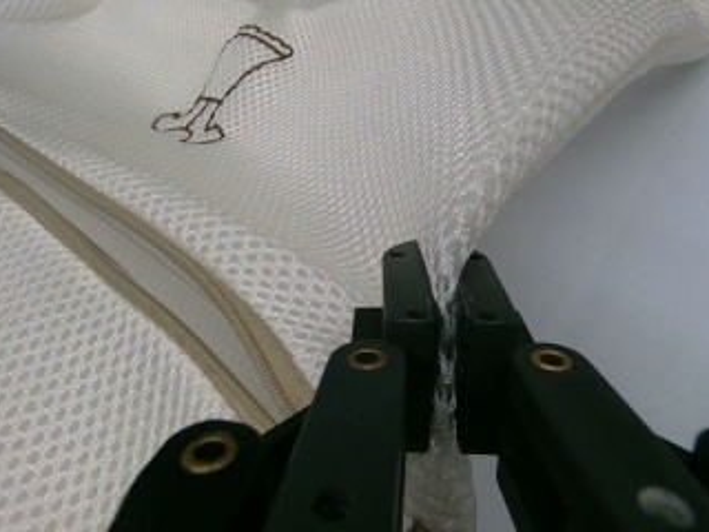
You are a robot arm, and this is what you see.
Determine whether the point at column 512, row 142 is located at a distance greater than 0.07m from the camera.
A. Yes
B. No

A

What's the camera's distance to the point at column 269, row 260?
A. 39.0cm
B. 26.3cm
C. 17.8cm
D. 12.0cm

D

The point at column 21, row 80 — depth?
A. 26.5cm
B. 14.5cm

A

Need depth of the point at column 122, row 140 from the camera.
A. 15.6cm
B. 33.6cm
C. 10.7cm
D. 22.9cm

D

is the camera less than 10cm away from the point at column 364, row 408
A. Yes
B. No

A

